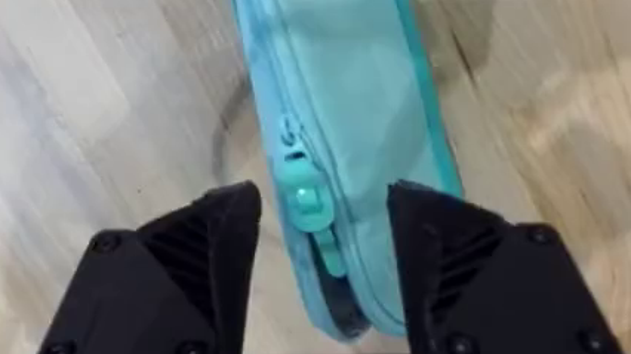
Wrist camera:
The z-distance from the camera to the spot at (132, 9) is 12 inches.
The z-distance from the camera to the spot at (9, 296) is 15 inches.
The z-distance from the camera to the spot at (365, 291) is 9 inches.
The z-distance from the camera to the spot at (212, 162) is 13 inches.
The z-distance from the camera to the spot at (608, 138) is 11 inches.
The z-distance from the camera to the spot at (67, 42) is 12 inches.
